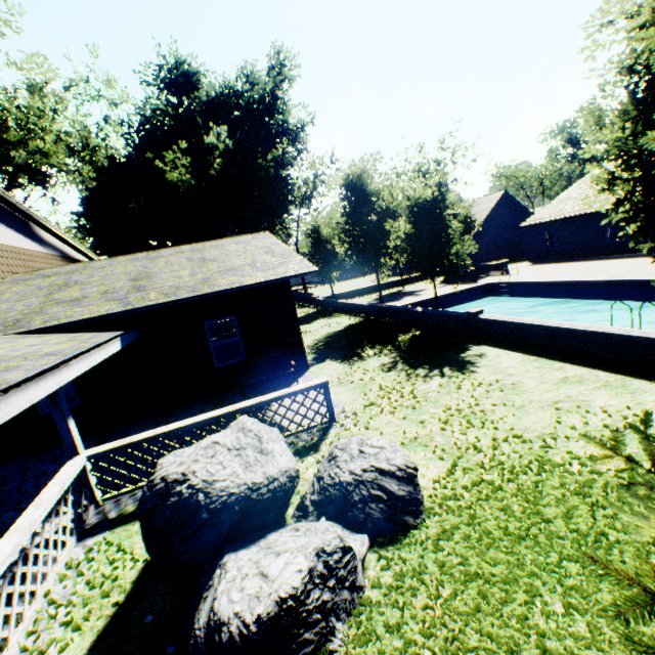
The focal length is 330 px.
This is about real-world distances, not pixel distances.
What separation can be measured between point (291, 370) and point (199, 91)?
5025 cm

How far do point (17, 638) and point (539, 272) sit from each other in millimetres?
28280

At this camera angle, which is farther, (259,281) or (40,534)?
(259,281)

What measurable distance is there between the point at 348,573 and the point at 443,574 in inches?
41.1

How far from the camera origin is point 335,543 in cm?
372

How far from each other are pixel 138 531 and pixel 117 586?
1023 millimetres

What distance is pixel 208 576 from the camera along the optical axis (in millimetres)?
3627

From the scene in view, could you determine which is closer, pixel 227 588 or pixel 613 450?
pixel 613 450

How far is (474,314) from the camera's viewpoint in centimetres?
1152

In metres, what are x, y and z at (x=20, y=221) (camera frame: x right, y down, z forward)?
(-14.01, -4.84, 14.97)

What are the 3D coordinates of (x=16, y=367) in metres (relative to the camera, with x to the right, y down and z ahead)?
(-4.31, 0.56, 4.54)

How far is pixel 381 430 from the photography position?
6883 millimetres

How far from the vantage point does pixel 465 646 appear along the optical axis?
115 inches

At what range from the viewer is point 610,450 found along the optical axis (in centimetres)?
238

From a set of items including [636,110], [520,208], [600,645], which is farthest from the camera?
[520,208]

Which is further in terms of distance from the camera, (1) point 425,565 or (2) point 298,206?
(2) point 298,206

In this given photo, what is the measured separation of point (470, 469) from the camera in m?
5.12

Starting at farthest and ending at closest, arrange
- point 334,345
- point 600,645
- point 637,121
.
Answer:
point 334,345 > point 637,121 > point 600,645

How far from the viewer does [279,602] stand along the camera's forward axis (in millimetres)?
3082

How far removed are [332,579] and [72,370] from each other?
5.03 m

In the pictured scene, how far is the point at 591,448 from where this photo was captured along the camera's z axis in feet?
16.7

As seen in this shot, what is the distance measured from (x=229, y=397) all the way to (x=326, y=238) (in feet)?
65.6

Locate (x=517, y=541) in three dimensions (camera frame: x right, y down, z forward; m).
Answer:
(2.18, 2.47, 3.77)
